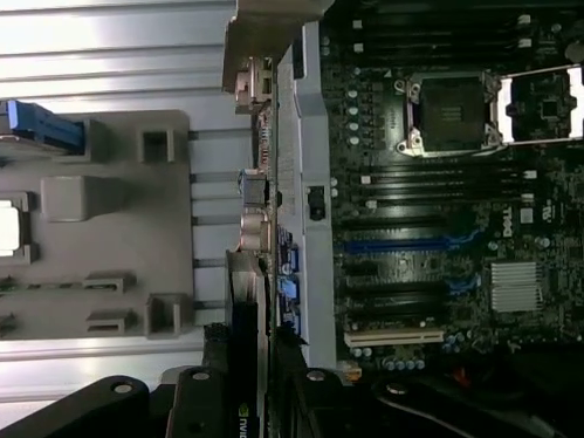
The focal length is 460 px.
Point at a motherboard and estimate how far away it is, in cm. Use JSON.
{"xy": [468, 152], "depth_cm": 41.3}
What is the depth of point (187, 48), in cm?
42.9
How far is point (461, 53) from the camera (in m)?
0.410
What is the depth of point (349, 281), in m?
0.416
